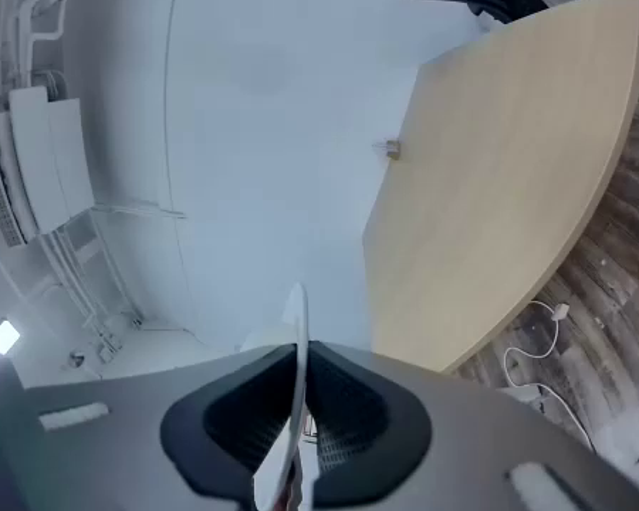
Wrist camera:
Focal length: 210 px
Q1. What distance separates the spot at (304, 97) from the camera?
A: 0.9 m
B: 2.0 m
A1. A

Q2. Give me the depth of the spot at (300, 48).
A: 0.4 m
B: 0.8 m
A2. B

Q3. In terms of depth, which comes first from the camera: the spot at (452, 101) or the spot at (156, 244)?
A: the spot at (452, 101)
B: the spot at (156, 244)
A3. A

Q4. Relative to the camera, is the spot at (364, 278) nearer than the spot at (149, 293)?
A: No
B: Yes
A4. B

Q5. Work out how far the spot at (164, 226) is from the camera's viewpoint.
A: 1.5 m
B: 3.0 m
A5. A

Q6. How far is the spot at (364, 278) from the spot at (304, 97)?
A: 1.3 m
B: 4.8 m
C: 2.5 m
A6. A

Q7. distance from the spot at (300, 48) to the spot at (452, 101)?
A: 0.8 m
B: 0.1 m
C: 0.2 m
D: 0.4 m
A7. A

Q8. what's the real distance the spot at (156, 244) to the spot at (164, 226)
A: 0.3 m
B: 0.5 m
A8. A

